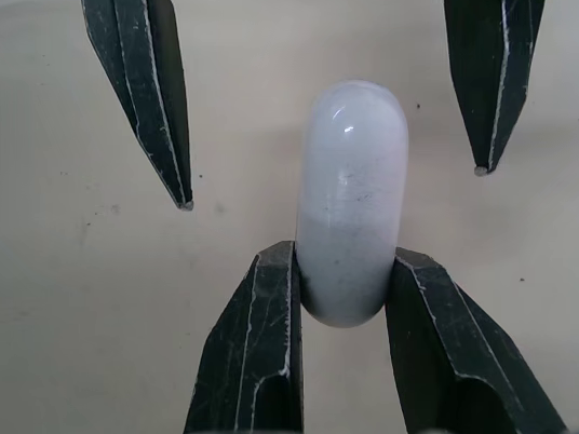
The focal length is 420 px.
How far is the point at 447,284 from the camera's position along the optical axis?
0.07 meters

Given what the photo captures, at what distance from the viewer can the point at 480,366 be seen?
60 millimetres

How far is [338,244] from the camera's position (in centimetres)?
8.0

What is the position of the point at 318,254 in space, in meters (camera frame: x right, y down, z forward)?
(0.006, 0.007, 0.082)

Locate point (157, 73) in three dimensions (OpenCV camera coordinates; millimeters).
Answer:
(-28, -31, 92)

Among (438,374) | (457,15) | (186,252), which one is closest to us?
(438,374)

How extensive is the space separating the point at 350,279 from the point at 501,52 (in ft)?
0.21

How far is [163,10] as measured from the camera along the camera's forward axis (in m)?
0.10

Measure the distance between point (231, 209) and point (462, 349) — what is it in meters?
0.12

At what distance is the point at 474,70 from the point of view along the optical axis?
106mm

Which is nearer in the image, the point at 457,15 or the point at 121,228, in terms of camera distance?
the point at 457,15

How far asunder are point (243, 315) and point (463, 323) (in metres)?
0.04

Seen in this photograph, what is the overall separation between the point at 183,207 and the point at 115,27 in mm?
40

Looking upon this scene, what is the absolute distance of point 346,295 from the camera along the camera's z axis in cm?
8.3

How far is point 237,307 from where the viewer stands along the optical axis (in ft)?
0.23

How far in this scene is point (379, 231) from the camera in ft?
0.26

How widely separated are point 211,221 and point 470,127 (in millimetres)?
101

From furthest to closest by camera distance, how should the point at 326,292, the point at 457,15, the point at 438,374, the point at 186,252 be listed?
the point at 186,252 > the point at 457,15 > the point at 326,292 > the point at 438,374

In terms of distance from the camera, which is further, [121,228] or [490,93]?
[121,228]

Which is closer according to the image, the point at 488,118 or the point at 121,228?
the point at 488,118

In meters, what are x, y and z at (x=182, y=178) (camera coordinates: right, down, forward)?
(-0.024, -0.009, 0.096)

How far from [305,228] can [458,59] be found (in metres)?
0.07

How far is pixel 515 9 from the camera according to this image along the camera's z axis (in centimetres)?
9.3
